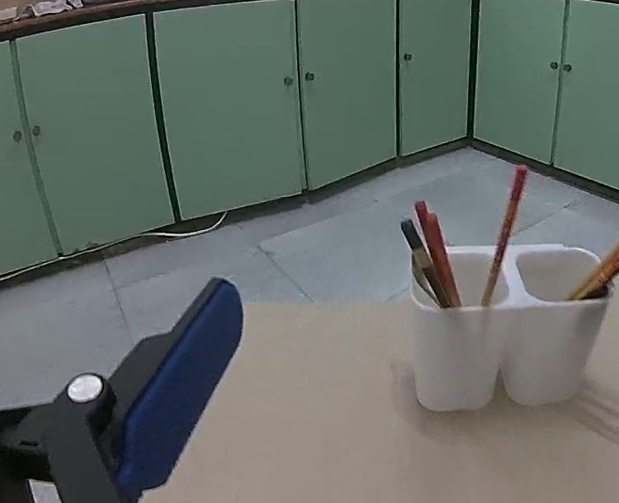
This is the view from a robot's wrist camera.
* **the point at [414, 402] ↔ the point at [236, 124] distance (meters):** 1.35
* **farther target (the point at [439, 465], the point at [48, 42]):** point at [48, 42]
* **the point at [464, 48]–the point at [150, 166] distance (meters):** 1.39
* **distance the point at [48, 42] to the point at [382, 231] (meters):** 1.21
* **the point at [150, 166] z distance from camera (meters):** 1.55
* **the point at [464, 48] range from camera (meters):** 1.97
